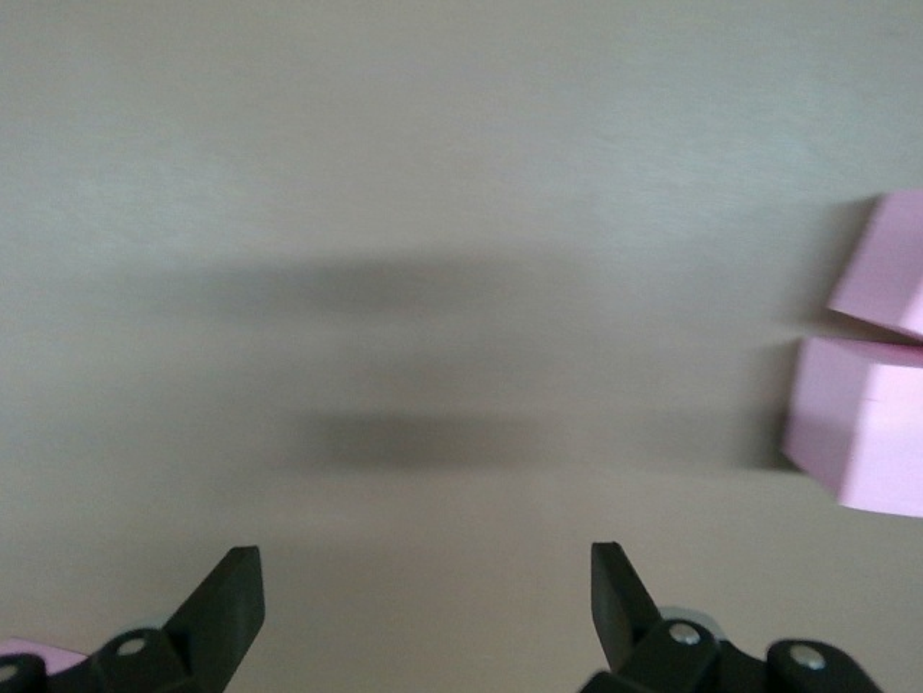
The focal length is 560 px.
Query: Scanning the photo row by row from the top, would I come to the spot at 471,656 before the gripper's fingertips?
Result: No.
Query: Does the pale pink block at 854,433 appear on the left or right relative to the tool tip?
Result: Right, judging by the image.
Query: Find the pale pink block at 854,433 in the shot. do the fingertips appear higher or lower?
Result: The fingertips are lower in the shot.
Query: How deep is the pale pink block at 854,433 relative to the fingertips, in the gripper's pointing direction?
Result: 7.2 cm more.
